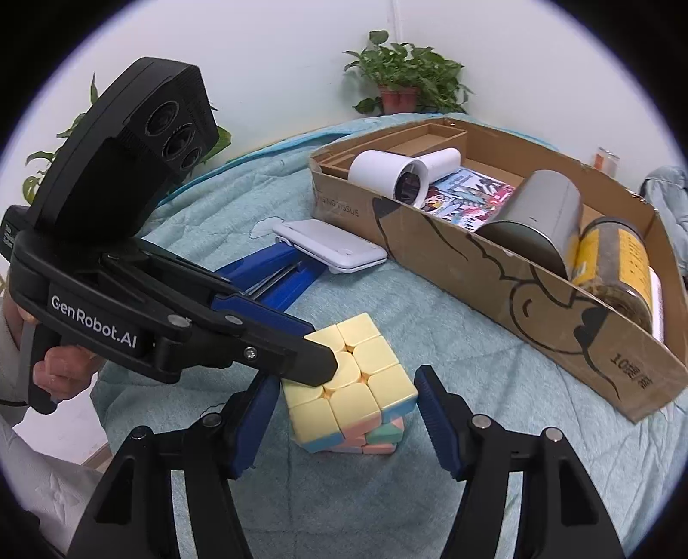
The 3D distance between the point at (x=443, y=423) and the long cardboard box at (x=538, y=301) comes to 133 mm.
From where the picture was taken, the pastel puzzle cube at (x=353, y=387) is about 118 mm away.
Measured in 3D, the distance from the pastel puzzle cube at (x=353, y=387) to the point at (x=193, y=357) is 73 mm.
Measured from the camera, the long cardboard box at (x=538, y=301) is 151 mm away.
